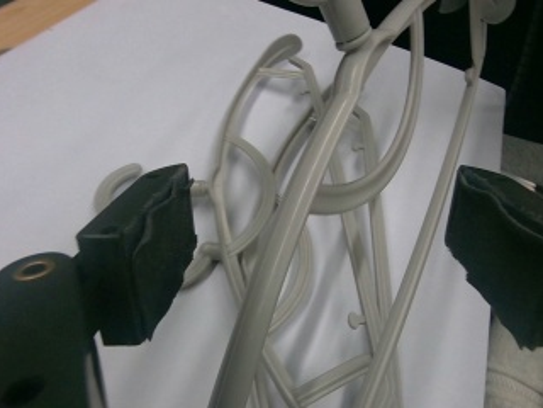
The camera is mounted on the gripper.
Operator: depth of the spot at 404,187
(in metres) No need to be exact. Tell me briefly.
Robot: The estimated depth of the spot at 404,187 from the camera is 0.33 m.
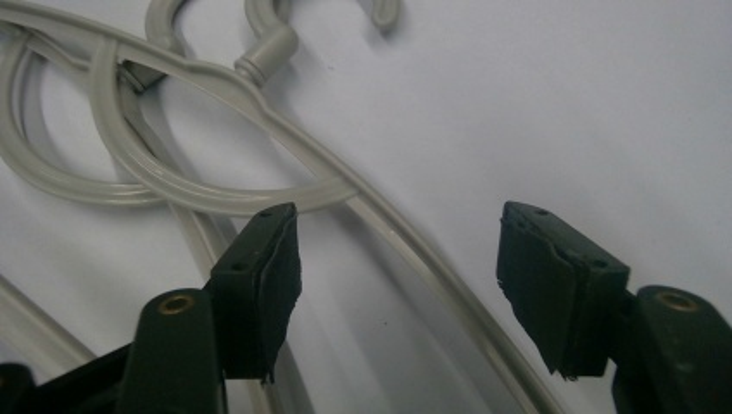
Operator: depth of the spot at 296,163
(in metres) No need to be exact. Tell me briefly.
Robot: The estimated depth of the spot at 296,163 from the camera is 0.15 m.
